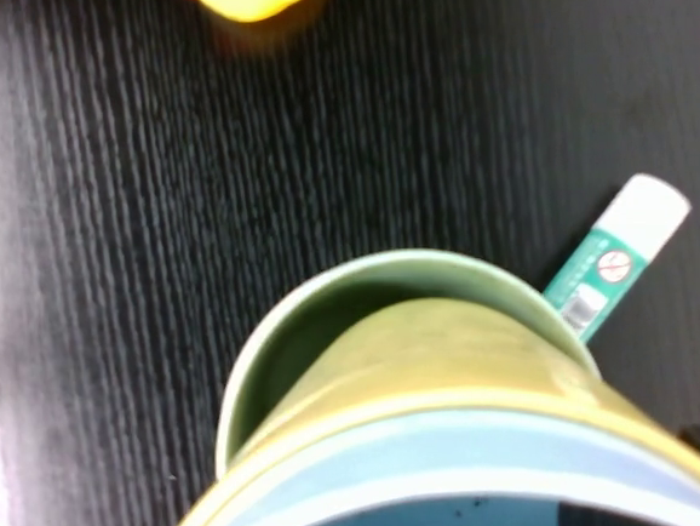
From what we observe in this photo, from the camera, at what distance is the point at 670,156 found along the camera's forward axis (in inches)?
10.33

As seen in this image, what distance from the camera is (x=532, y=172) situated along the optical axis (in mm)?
263

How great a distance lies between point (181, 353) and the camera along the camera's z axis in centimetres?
26.2

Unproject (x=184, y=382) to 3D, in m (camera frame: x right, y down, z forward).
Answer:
(-0.059, 0.043, 0.262)

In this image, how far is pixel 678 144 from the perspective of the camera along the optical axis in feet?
0.86

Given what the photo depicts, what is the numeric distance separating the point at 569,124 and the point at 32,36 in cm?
19.5

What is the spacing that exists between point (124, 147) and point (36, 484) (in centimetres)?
12.5

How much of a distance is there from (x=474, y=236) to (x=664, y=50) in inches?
3.72

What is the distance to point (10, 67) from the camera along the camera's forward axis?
0.27 metres

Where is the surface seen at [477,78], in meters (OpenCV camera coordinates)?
(0.046, -0.066, 0.264)

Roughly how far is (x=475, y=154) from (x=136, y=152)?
12.2 cm

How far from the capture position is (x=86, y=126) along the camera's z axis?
0.26 m

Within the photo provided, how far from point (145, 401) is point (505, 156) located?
15.6cm

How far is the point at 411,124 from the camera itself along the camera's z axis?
26.3 cm

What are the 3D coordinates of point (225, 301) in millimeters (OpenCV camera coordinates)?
(-45, 14, 263)

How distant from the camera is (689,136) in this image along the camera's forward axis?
26.3cm

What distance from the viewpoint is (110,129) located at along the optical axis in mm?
264

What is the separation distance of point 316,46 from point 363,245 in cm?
7.3
